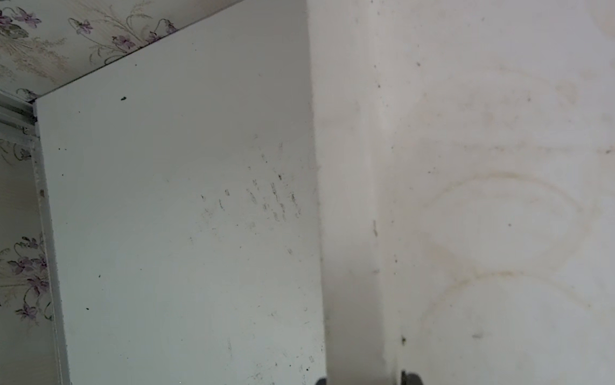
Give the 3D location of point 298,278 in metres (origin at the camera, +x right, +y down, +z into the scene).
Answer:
(-0.005, 0.083, 0.385)

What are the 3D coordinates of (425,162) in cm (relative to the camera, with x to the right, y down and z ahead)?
(4.1, -1.0, 12.0)

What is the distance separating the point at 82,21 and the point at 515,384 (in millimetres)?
568

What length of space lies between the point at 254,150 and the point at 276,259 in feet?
0.393

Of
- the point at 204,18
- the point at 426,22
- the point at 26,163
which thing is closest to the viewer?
the point at 426,22

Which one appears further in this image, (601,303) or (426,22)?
(426,22)

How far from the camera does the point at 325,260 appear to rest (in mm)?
85

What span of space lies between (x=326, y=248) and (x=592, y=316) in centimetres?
8.7

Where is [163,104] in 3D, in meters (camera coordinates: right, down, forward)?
(-0.171, -0.102, 0.487)

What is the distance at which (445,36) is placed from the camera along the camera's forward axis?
12.5 centimetres

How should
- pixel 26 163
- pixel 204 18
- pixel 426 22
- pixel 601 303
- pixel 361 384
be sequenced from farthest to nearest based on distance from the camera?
pixel 26 163, pixel 204 18, pixel 426 22, pixel 601 303, pixel 361 384

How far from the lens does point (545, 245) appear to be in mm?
105

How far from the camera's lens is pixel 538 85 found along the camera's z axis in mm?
113

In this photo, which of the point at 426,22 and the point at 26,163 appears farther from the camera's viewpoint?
the point at 26,163

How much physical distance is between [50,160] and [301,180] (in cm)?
33.7

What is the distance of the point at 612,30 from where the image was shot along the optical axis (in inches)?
4.29

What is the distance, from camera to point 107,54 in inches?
21.24

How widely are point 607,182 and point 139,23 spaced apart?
21.58 inches

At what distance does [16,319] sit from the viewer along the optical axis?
503 mm

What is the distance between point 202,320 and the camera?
0.411 metres

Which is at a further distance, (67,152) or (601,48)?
(67,152)

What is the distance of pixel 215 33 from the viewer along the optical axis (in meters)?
0.485

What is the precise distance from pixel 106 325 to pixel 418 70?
0.450 m
